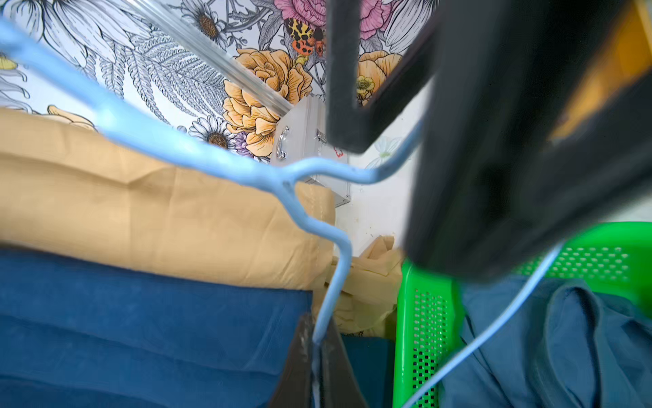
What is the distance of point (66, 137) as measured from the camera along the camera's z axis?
0.310ft

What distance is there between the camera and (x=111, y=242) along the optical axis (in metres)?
0.11

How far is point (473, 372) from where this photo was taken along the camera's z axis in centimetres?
26.3

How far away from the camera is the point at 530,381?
8.59 inches

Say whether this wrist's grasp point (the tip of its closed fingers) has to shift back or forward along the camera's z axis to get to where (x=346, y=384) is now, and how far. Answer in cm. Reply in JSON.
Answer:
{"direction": "back", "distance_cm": 3.7}

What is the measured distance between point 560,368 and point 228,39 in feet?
2.62

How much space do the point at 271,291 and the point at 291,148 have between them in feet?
1.49

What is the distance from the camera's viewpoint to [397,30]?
52.8 cm

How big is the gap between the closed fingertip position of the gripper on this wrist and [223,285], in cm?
8.1

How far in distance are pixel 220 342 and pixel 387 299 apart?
0.718 ft

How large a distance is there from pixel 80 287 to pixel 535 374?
0.35 m

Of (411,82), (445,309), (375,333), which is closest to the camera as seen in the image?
(411,82)

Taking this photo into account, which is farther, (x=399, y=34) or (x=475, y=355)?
(x=399, y=34)

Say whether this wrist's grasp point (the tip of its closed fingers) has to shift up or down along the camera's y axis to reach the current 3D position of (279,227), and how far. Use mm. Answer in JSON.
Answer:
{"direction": "up", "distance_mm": 32}

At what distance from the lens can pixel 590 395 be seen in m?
0.19

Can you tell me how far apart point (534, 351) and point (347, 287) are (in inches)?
7.42

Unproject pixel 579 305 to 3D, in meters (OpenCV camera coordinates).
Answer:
(0.250, 0.097, 0.219)

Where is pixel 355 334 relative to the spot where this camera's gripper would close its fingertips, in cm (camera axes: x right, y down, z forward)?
(4.9, 12.4, 21.7)

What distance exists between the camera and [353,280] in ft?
0.84

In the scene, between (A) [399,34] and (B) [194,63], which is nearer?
(A) [399,34]

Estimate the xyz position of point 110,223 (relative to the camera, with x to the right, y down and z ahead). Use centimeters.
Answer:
(-9.6, 1.1, 10.5)

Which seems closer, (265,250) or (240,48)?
(265,250)

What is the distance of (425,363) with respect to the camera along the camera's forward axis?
29.3 centimetres

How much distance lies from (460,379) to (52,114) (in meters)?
0.73

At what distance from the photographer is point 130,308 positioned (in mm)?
121

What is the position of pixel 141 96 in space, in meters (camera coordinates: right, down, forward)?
(-0.391, -0.207, 0.503)

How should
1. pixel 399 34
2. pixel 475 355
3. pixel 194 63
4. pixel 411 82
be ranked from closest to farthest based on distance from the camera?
1. pixel 411 82
2. pixel 475 355
3. pixel 399 34
4. pixel 194 63
